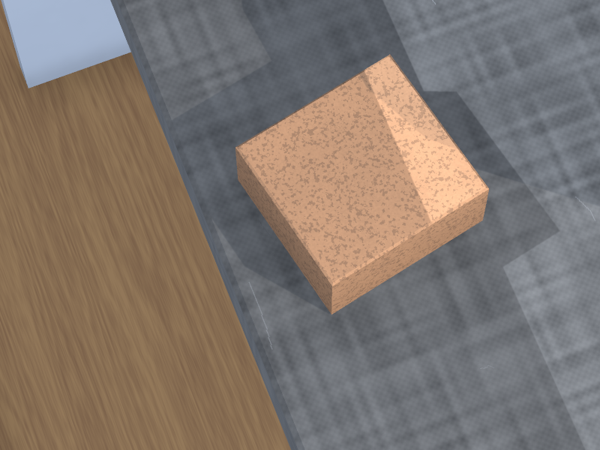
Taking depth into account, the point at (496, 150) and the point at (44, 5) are 89.6 centimeters apart.
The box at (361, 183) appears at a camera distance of 76.0 centimeters.
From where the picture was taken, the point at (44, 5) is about 164.5 centimeters away.
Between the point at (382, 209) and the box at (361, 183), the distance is 1.2 centimeters.
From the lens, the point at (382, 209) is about 75.7 centimeters away.
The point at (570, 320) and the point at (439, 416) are 5.8 centimeters apart.
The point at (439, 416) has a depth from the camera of 76.4 centimeters.
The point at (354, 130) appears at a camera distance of 76.7 centimeters.
